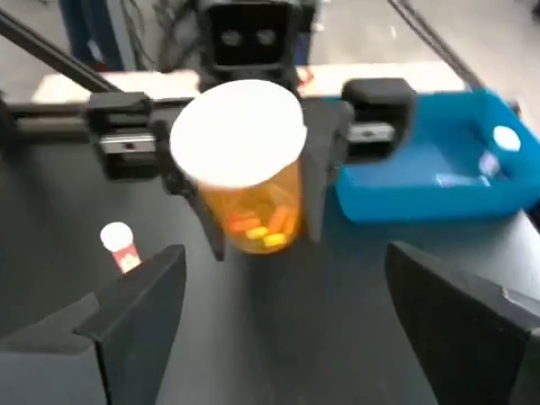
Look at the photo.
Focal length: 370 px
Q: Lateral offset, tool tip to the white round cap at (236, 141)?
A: 0.7 inches left
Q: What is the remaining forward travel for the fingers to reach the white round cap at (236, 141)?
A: 1.1 inches
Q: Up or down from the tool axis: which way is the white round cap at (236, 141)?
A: up
